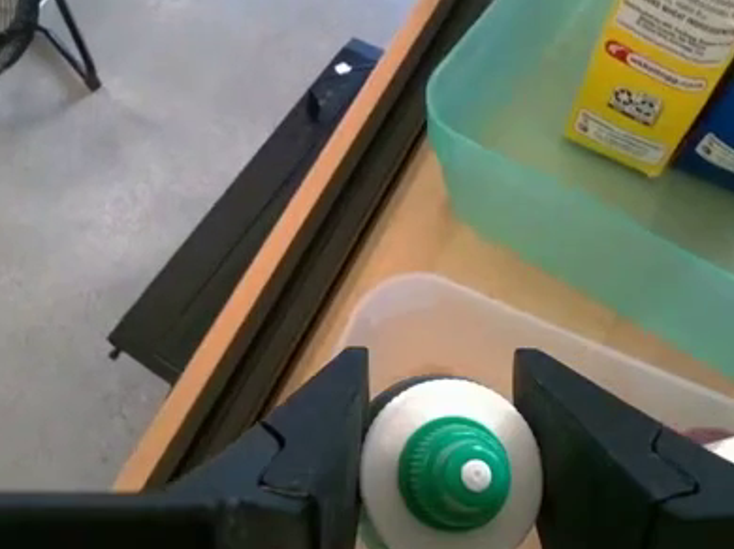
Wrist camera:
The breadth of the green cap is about 0.015 metres.
